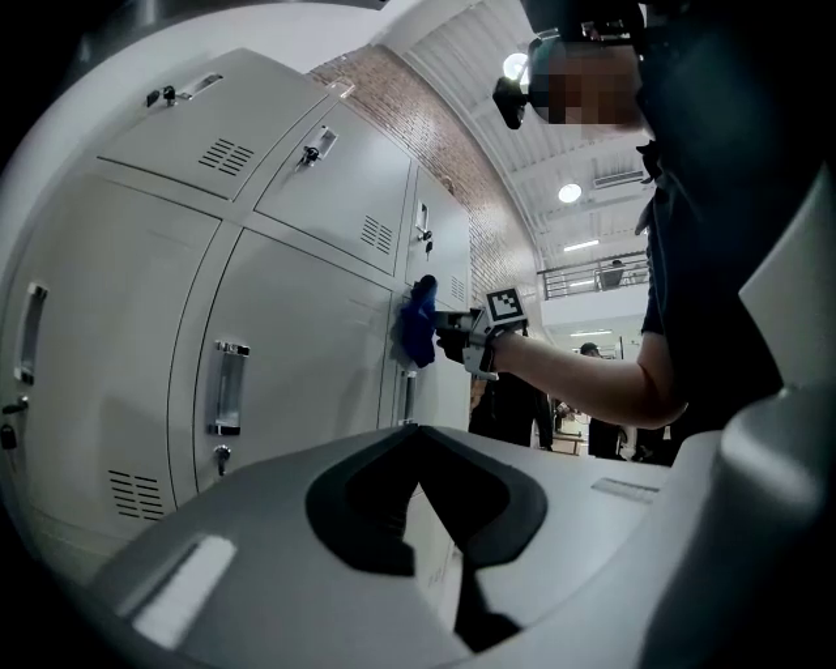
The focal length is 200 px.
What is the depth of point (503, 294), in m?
0.322
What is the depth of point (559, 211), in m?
3.789
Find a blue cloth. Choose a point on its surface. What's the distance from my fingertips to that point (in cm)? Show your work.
Where the fingertips would meet: pixel (431, 423), depth ~ 11.0 cm
Blue cloth: pixel (419, 312), depth ~ 36.9 cm
Forward = object depth - fingertip depth = 36.9 - 11.0 = 25.9 cm
Right of the fingertips ~ -0.5 cm
Down from the fingertips ~ -9.1 cm
Total distance = sqrt(forward**2 + right**2 + down**2) = sqrt(25.9**2 + (-0.5)**2 + (-9.1)**2) = 27.5 cm
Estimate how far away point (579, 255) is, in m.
4.547
